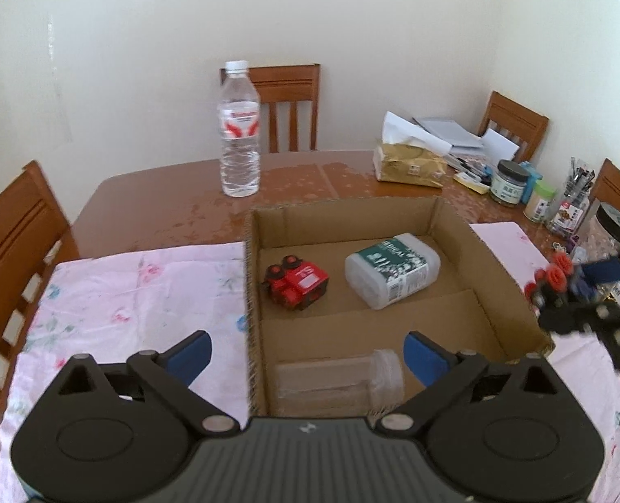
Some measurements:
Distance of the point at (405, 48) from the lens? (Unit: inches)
Roughly 42.6in.
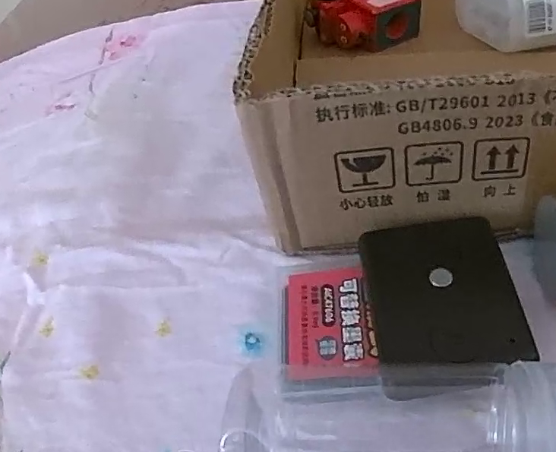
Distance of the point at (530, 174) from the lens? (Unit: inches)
Roughly 7.6in.
